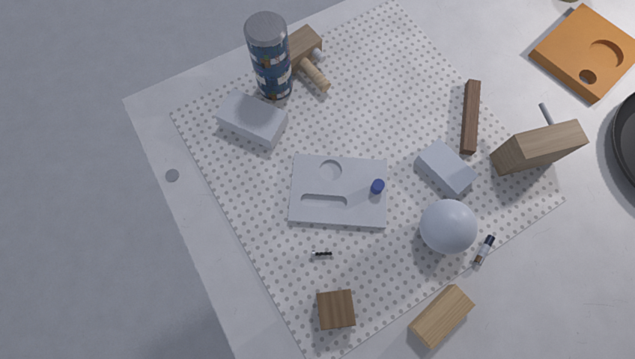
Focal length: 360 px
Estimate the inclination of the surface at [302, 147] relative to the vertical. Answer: Approx. 90 degrees.
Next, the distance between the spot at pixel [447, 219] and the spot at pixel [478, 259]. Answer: Approx. 9 centimetres.
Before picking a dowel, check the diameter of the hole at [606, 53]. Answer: Approx. 5 centimetres.
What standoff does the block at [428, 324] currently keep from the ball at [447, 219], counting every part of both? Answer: Approx. 4 centimetres.
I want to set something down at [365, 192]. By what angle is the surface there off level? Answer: Approx. 0 degrees.
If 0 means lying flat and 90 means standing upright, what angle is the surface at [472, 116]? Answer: Approx. 0 degrees.
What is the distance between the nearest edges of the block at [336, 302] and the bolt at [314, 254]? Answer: Approx. 4 centimetres.
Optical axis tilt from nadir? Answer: Approx. 18 degrees.
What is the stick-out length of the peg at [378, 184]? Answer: Approx. 2 centimetres.
